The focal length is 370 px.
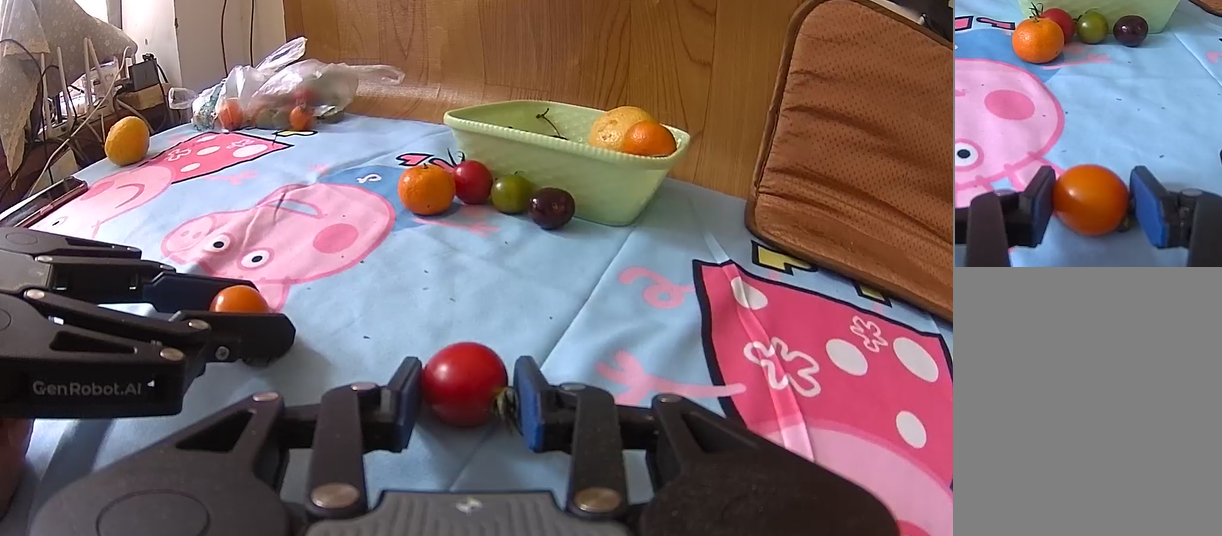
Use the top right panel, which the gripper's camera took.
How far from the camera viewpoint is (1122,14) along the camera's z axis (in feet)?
1.023

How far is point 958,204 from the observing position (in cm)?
15.8

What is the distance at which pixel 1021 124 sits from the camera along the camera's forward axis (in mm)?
210

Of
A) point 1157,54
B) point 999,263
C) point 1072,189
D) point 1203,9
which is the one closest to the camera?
point 999,263

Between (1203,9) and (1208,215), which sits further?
(1203,9)

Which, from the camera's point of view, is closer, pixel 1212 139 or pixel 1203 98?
pixel 1212 139

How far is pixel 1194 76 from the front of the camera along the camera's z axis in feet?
0.878

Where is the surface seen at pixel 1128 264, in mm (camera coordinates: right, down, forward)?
(16, 53, 143)

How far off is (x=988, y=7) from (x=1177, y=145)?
0.876 feet

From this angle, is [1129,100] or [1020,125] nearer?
[1020,125]

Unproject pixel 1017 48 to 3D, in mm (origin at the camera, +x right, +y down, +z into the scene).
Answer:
(-52, -61, 261)

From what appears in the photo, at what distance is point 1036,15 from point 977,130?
13.6cm

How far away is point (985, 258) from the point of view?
7.1cm

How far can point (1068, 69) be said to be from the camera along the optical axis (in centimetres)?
26.4

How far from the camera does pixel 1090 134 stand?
20.8cm

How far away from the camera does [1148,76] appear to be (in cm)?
26.4

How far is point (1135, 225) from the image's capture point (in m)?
0.158

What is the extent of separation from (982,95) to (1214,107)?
0.495 feet

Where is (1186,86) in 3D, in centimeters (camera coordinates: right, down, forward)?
(7.0, -3.3, 25.6)

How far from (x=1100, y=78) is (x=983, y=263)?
201mm

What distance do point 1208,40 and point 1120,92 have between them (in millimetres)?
139

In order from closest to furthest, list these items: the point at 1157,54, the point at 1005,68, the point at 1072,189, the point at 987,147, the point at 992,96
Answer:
the point at 1072,189, the point at 987,147, the point at 992,96, the point at 1005,68, the point at 1157,54

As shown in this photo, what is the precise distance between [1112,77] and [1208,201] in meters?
0.178
